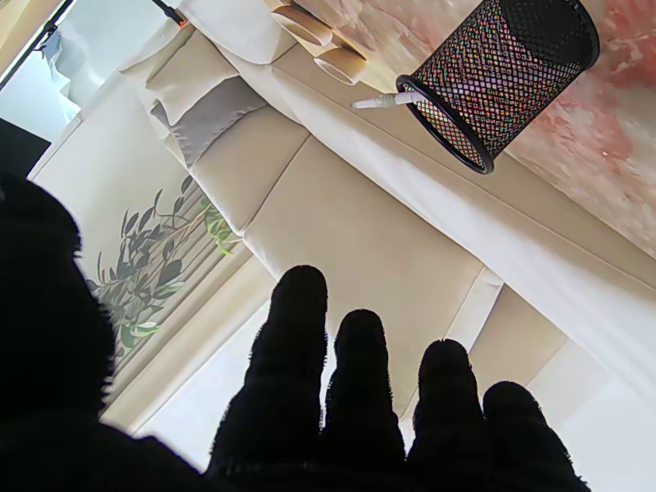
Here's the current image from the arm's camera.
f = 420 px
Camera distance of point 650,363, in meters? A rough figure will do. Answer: Point 650,363 sits about 0.42 meters away.
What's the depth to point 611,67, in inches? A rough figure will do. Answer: 10 inches from the camera.
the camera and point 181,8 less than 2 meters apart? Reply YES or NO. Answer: YES
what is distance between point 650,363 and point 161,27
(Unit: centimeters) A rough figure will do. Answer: Around 117 centimeters, point to point.
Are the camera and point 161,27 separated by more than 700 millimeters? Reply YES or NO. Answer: YES
